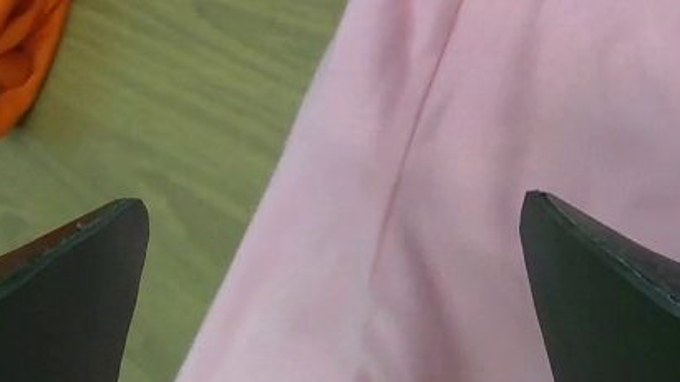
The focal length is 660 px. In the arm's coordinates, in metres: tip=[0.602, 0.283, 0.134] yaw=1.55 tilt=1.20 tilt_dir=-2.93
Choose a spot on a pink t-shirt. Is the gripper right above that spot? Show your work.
Pink t-shirt: pixel (614, 7)
Going straight down, the gripper lands at: (489, 239)
Gap right in the picture ≈ 0.051 m
Gap up in the picture ≈ 0.074 m
Picture right, in the arm's axes = (cos(yaw), sin(yaw)) = (cos(1.55), sin(1.55)) = (0.021, 1.000)
Picture up, in the arm's axes = (-sin(yaw), cos(yaw)) = (-1.000, 0.021)
Move = gap right × picture right + gap up × picture up = 0.051 × (0.021, 1.000) + 0.074 × (-1.000, 0.021) = (-0.073, 0.053) m
New position = tip + move = (0.602, 0.283) + (-0.073, 0.053) = (0.529, 0.336) m
Length of the move = √((-0.073)² + 0.053²) = 0.090 m
Lined up (within 0.02 m)? 0.090 ≥ 0.02, so no
